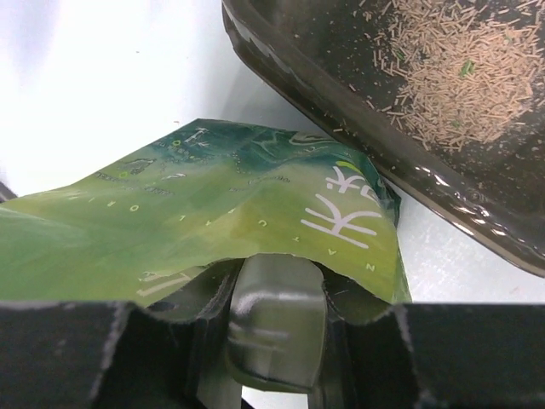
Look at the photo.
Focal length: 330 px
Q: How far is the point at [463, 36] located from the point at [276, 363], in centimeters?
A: 28.7
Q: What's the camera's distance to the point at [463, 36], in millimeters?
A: 257
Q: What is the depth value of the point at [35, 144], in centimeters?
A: 44.9
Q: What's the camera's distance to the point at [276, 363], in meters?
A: 0.078
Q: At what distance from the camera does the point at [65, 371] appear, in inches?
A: 1.2
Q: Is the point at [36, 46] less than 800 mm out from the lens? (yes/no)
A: yes
